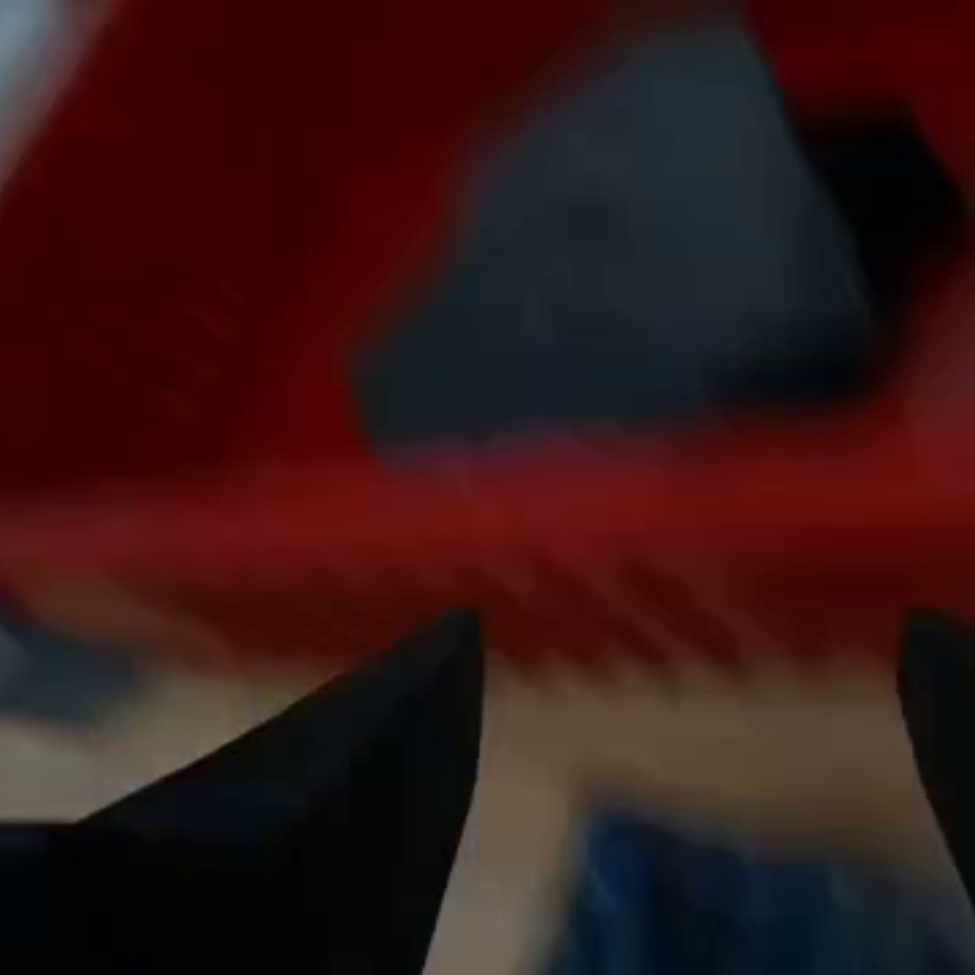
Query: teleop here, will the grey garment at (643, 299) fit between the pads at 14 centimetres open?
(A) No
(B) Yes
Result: (A)
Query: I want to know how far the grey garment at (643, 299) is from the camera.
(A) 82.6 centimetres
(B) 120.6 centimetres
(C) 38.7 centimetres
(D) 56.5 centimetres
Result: (C)
